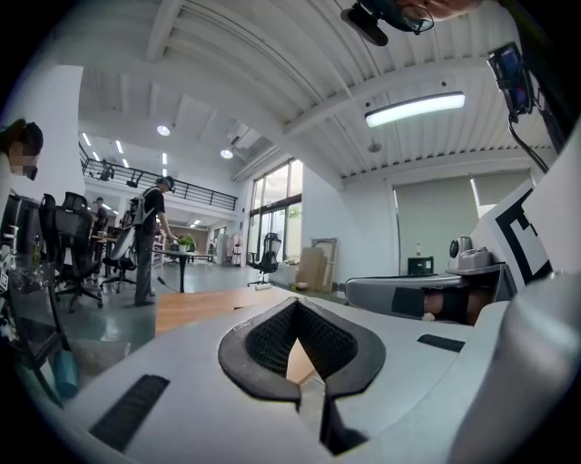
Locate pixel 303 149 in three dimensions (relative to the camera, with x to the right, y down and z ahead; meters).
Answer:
(0.165, -1.266, 1.945)

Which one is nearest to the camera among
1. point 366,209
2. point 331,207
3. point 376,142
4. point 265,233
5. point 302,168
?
point 376,142

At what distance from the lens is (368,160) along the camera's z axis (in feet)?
7.508

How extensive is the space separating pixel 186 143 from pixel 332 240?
21.447 ft

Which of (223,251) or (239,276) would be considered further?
(223,251)

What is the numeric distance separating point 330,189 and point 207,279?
372.0 cm

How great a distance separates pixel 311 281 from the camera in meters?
2.878

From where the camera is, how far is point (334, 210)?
3125 mm

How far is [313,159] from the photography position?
2.162 m

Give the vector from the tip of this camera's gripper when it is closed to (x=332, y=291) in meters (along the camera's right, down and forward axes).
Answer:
(0.840, 1.238, 2.624)

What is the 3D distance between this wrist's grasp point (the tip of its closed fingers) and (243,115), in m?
1.881

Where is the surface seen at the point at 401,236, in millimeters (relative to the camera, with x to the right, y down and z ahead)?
(2079, 94, 2227)

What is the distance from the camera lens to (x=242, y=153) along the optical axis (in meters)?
5.162

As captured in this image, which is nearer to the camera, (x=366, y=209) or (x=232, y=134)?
(x=366, y=209)

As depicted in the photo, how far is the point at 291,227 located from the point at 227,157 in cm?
403.0

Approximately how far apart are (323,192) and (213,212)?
15.508ft

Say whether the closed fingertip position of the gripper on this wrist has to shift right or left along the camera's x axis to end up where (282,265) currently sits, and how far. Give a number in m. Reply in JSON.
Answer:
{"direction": "left", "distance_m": 0.257}

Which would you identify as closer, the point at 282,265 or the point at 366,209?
the point at 366,209

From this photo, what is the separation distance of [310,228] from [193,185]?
5.120m

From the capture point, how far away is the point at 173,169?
13.734ft

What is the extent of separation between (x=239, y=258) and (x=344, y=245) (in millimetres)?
3930

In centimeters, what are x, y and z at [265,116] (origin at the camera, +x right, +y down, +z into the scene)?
(-34.4, -144.5, 140.8)

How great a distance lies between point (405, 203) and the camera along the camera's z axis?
2.242m

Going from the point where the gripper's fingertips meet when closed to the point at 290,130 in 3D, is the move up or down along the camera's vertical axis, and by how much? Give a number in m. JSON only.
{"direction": "up", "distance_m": 1.387}

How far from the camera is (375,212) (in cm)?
253.6

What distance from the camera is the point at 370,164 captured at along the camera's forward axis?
2.380m

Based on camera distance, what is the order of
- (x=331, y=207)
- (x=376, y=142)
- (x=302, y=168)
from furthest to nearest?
(x=302, y=168) → (x=331, y=207) → (x=376, y=142)
